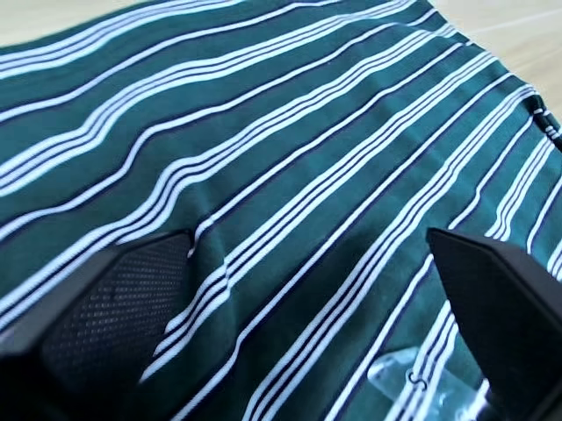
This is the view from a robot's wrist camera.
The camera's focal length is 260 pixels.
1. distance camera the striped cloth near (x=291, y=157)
Around 12.6 centimeters.
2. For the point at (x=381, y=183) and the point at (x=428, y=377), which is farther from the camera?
That's the point at (x=381, y=183).
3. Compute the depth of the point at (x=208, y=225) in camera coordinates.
I'd estimate 10.3 centimeters.
